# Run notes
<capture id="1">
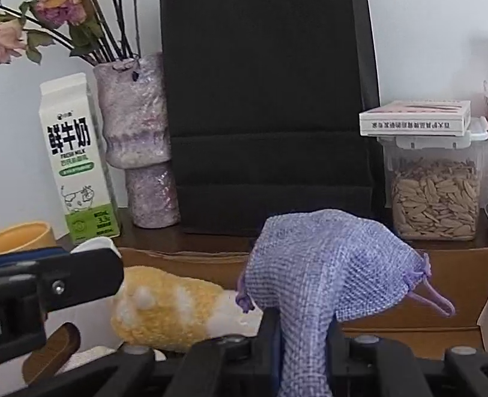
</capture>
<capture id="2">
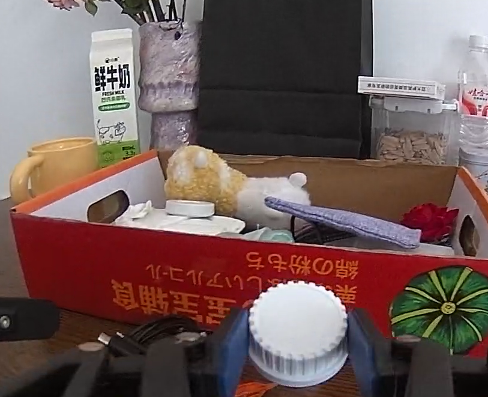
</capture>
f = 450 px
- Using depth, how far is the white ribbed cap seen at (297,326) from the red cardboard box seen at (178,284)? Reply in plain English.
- Taking depth into account, the white ribbed cap seen at (297,326) and the red cardboard box seen at (178,284) are 14.3 cm apart.
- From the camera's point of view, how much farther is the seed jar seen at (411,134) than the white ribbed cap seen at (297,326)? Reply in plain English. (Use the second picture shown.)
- Measured from the camera, the seed jar seen at (411,134) sits behind the white ribbed cap seen at (297,326) by 44.0 cm.
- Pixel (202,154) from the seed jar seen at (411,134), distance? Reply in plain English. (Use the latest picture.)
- Measured in 3D, the distance from pixel (202,154) to the seed jar seen at (411,134) is 32.2 cm.
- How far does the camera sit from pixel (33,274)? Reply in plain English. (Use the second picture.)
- Looking through the camera, pixel (33,274) is about 29.6 cm away.
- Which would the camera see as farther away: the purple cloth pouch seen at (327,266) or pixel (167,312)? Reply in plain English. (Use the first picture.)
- Between the purple cloth pouch seen at (327,266) and pixel (167,312), the object deeper in the scene is pixel (167,312).
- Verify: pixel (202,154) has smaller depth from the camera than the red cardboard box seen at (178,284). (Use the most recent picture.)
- No
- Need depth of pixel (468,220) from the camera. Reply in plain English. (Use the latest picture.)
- The distance between the lens and pixel (468,220) is 32.1 cm.
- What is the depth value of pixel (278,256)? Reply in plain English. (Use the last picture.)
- The z-distance from the camera to pixel (278,256) is 22.8 cm.
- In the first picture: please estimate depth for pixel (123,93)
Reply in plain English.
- The camera depth at pixel (123,93) is 55.9 cm.
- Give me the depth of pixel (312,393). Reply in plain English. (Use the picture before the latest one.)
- Pixel (312,393) lies at roughly 9.5 cm from the camera.
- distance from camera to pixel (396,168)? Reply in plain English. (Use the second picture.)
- The depth of pixel (396,168) is 41.2 cm.
